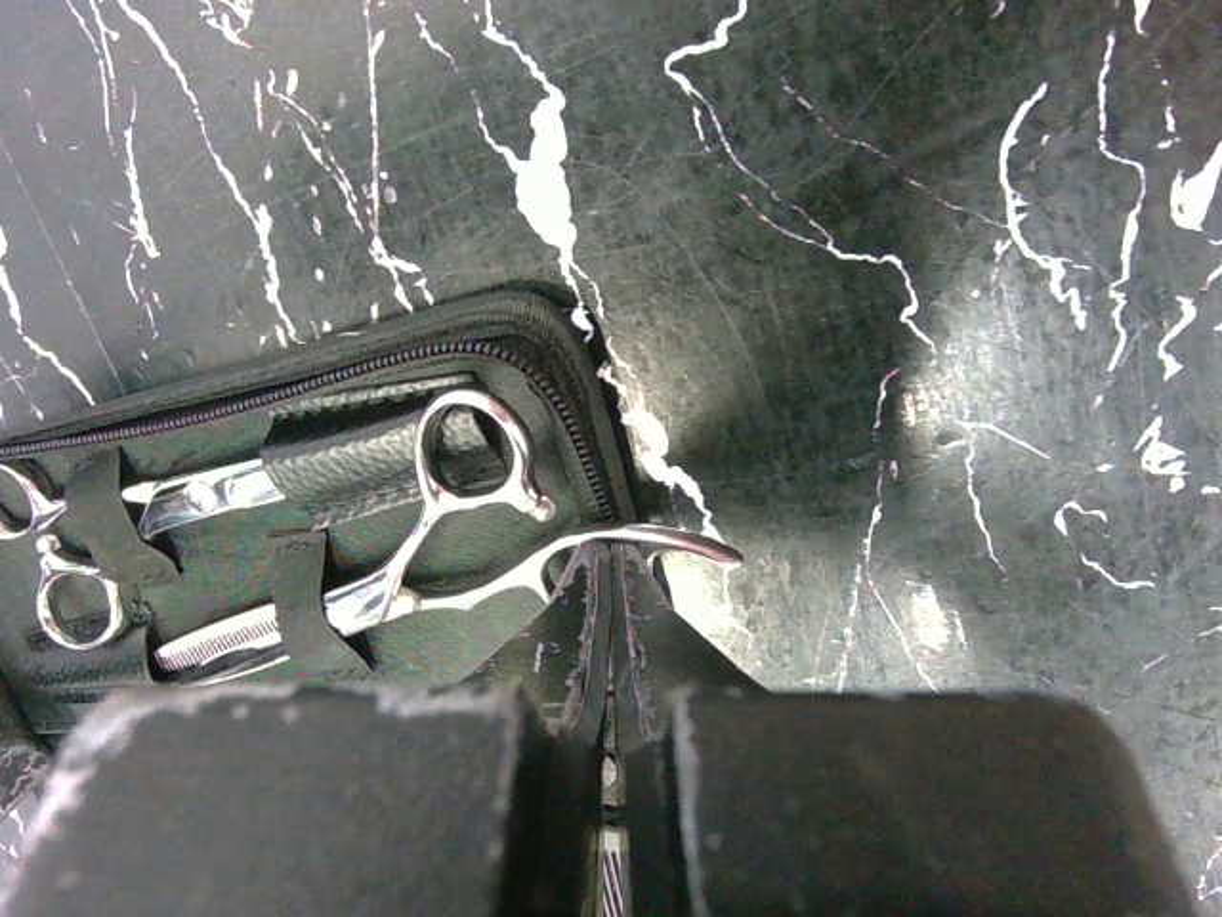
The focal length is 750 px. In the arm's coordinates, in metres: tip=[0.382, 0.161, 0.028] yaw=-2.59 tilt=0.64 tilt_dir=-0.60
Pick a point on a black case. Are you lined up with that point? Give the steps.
Black case: at (506, 342)
Going straight down, the gripper lands at: (632, 533)
Gap right in the picture ≈ -0.022 m
Gap up in the picture ≈ 0.043 m
Picture right, in the arm's axes = (cos(yaw), sin(yaw)) = (cos(-2.59), sin(-2.59)) = (-0.852, -0.524)
Picture up, in the arm's axes = (-sin(yaw), cos(yaw)) = (0.524, -0.852)
Move = gap right · picture right + gap up · picture up = -0.022 · (-0.852, -0.524) + 0.043 · (0.524, -0.852) = (0.041, -0.025) m
Target = tip + move = (0.382, 0.161) + (0.041, -0.025) = (0.423, 0.136) m
Distance to move = √(0.041² + (-0.025)²) = 0.048 m
Lined up (within 0.02 m)? 0.048 ≥ 0.02, so no
